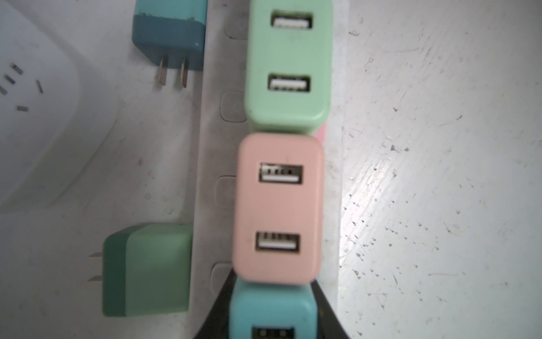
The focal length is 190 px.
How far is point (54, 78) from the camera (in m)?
0.10
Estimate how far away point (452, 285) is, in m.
0.13
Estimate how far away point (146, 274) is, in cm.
10.1
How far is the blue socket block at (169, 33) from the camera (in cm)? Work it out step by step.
Actual size: about 4.0 cm
Opposite edges: (132, 31), (204, 35)
Apparent size = sqrt((204 - 132)^2 + (35 - 31)^2) = 72 px
Distance from the camera = focal length * actual size / apparent size = 190 * 4.0 / 72 = 10.6 cm
